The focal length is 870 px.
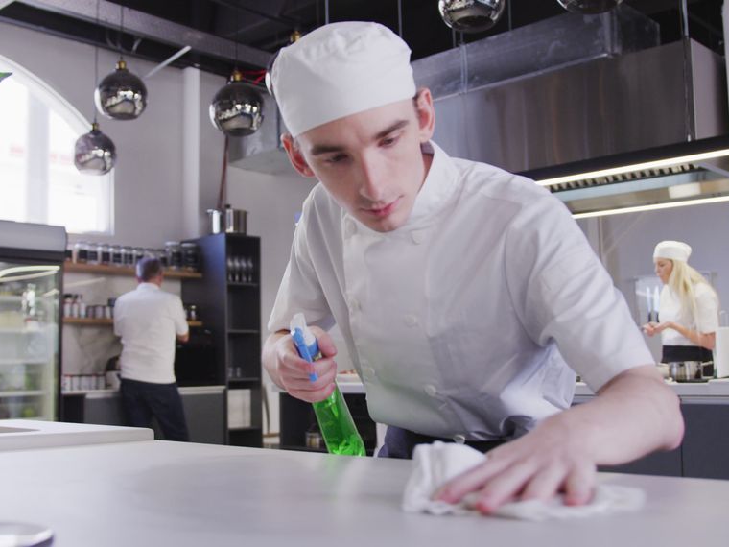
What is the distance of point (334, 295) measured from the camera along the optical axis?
5.18 feet

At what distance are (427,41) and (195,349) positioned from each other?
310 centimetres

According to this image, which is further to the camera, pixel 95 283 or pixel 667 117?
pixel 95 283

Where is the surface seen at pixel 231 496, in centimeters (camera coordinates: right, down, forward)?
(-13, 22, 86)

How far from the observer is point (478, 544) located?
2.01 feet

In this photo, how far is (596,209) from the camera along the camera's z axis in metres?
5.60

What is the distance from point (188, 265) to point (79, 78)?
1735 millimetres

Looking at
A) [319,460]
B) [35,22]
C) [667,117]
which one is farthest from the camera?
[35,22]

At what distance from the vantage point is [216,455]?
4.21 feet

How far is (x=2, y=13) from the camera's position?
6.39 meters

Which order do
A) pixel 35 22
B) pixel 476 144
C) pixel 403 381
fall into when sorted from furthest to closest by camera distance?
pixel 35 22
pixel 476 144
pixel 403 381

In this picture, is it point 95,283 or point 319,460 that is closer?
point 319,460

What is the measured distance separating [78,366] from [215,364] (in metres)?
1.07

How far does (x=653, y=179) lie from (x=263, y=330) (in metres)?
4.23

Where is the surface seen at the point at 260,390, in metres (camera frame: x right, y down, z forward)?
(-0.88, 0.98, 7.29)

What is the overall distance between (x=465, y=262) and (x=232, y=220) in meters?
5.99

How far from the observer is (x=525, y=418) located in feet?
4.43

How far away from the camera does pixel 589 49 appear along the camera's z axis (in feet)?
16.0

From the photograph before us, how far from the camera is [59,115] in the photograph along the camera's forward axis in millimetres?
6818

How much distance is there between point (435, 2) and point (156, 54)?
8.24 ft

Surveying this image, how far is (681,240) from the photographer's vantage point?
249 inches

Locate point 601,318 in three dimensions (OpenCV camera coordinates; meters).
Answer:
(0.29, 0.05, 1.07)
